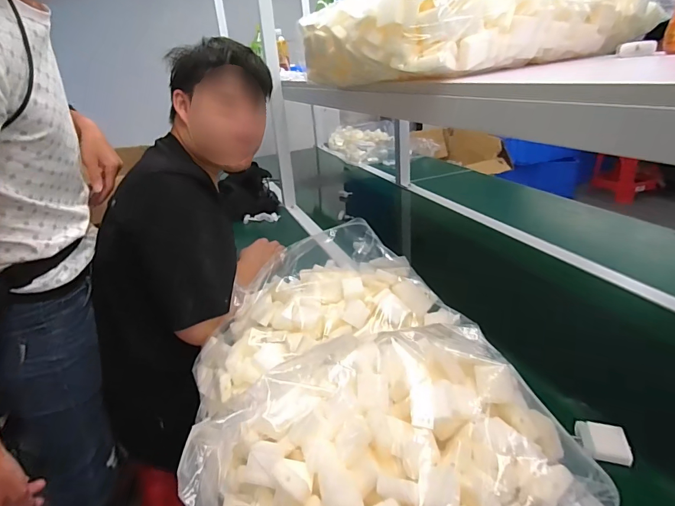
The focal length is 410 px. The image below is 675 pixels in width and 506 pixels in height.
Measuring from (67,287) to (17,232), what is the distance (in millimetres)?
131

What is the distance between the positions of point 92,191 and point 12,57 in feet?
1.191

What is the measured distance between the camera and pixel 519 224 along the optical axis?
1.484 meters

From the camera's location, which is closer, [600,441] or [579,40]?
[600,441]

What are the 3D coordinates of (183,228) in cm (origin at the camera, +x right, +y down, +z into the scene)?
(-27.2, -4.4, 69.5)

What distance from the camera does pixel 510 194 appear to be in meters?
1.516

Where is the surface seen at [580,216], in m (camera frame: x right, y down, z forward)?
(0.727, -0.118, 1.282)

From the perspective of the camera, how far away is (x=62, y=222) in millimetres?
653

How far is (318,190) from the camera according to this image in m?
2.266

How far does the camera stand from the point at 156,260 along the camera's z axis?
70.5 centimetres

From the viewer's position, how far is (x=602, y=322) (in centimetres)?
125.5

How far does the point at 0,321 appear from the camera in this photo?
61.1 cm

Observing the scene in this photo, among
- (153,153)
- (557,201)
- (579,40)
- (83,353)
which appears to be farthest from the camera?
(557,201)

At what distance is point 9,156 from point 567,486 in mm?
758

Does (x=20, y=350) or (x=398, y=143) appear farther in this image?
(x=398, y=143)

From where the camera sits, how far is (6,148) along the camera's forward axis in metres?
0.518

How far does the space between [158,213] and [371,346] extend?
441 millimetres

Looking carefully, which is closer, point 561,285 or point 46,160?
point 46,160

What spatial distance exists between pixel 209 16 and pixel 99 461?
180.9 cm

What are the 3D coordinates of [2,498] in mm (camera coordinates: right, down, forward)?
(-451, 327, 543)

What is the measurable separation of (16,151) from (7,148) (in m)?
0.011

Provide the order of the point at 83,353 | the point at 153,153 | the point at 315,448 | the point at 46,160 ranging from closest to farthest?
the point at 315,448 → the point at 46,160 → the point at 83,353 → the point at 153,153

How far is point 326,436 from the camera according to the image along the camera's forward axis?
0.473 metres
